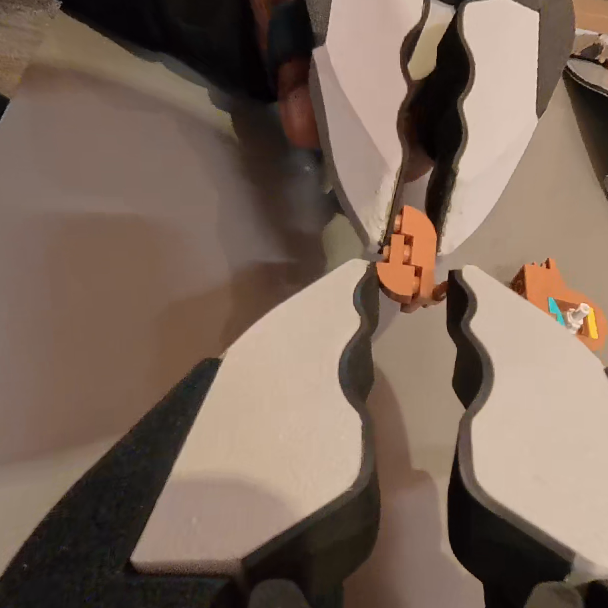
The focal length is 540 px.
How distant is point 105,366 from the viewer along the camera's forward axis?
0.203 meters

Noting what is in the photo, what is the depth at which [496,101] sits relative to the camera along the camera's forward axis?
14.9 centimetres

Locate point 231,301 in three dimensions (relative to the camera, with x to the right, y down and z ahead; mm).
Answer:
(-25, -1, 222)

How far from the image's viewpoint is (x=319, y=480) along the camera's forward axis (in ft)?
0.242

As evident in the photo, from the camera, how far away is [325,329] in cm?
10.3

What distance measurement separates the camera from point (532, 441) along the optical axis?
0.242 ft

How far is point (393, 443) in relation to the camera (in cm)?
19.2

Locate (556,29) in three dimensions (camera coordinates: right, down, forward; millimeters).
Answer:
(82, -89, 162)

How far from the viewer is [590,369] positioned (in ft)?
0.280

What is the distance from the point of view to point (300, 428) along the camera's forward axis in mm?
83

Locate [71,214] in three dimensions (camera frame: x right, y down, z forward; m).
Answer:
(-0.088, -0.035, 0.239)

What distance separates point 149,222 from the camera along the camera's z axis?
0.791 ft
